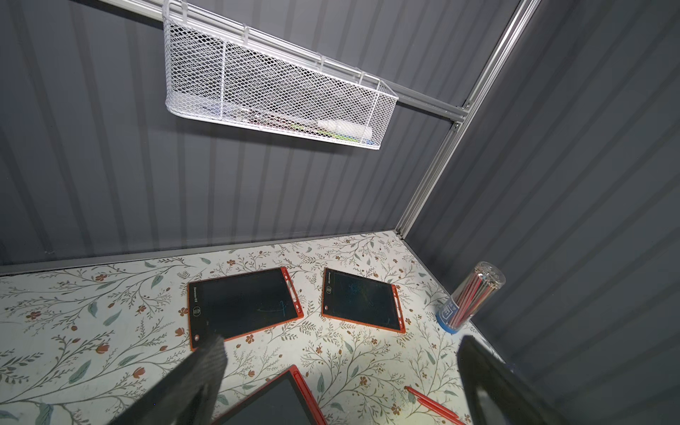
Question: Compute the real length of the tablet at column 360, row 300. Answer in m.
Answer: 0.222 m

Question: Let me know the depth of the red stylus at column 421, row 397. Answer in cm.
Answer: 49.6 cm

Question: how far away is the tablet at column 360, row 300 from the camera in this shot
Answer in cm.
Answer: 63.7 cm

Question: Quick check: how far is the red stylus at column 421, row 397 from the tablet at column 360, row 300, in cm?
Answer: 23.0 cm

